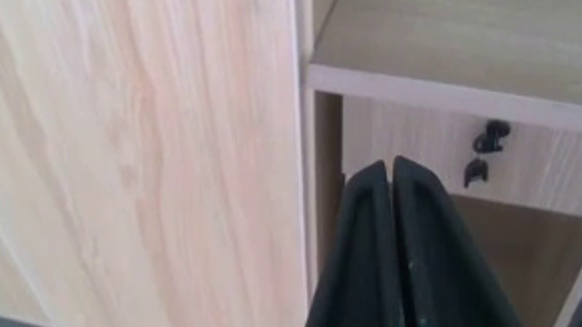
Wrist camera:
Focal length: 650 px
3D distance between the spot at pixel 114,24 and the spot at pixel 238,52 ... 10.8 cm
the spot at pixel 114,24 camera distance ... 56.6 cm
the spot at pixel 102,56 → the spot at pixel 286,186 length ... 20.5 cm
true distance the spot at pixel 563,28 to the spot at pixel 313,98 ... 22.5 cm
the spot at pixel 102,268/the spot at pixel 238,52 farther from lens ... The spot at pixel 102,268
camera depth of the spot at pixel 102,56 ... 59.4 cm
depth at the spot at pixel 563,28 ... 56.8 cm
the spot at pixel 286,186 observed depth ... 64.6 cm
